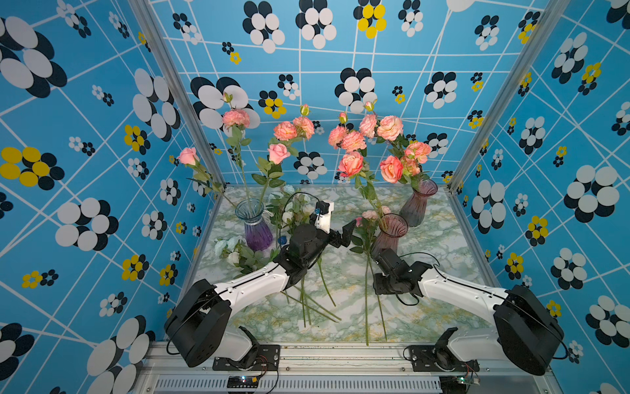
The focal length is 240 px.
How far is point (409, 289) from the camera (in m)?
0.621
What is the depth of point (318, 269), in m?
0.942
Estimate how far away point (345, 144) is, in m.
0.724
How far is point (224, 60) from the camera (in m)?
0.823
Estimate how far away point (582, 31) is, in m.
0.644
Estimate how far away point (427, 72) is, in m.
0.857
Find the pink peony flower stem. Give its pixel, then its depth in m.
(390, 127), 0.739 m
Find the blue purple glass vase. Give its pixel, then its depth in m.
(250, 210), 0.906 m
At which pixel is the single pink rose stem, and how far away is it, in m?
(391, 167), 0.686 m
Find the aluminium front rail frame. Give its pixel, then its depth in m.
(305, 369), 0.746 m
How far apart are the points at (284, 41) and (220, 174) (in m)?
0.696
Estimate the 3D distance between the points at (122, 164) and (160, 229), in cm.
24.8
